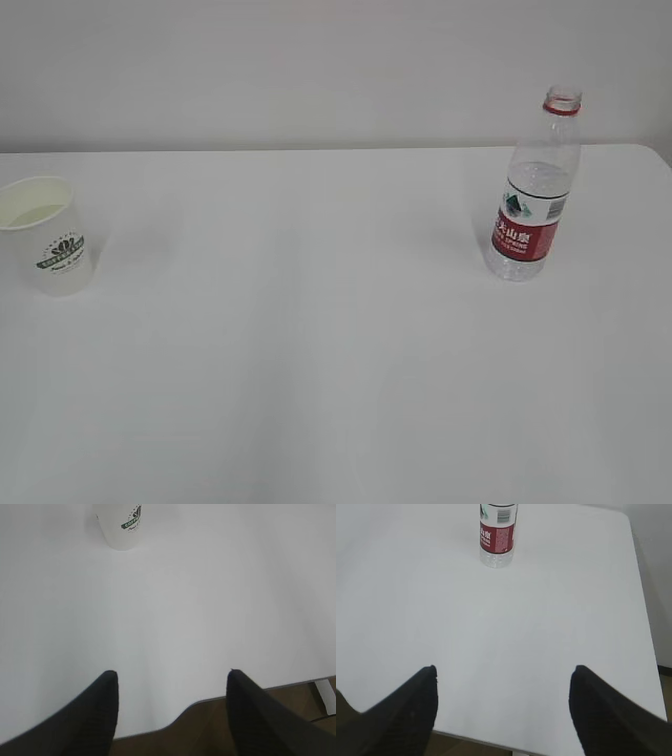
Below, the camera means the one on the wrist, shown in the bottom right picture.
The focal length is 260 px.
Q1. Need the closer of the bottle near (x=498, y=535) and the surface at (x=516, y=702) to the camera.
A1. Closer: the surface at (x=516, y=702)

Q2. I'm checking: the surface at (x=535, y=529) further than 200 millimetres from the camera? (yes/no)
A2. Yes.

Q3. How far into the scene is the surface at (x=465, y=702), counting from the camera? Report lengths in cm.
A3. I'd estimate 34.1 centimetres.

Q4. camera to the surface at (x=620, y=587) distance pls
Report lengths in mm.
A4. The surface at (x=620, y=587) sits about 499 millimetres away.

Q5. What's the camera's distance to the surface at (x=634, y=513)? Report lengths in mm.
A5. Estimated at 661 millimetres.

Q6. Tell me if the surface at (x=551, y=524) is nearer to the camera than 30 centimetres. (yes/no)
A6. No.

